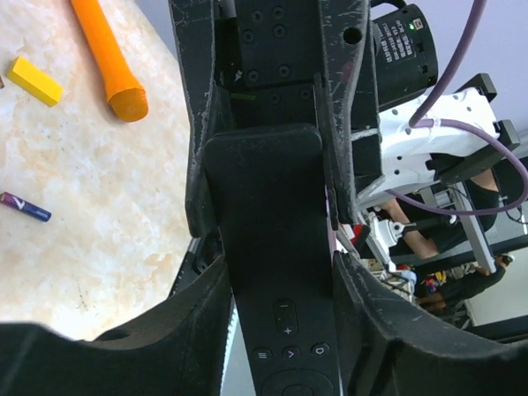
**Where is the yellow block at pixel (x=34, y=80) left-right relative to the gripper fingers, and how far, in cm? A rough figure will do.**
left: 27 centimeters

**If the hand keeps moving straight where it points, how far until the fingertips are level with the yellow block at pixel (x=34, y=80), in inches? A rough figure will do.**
11 inches

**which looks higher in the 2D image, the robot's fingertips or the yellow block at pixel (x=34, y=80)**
the yellow block at pixel (x=34, y=80)

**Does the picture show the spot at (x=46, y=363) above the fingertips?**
no

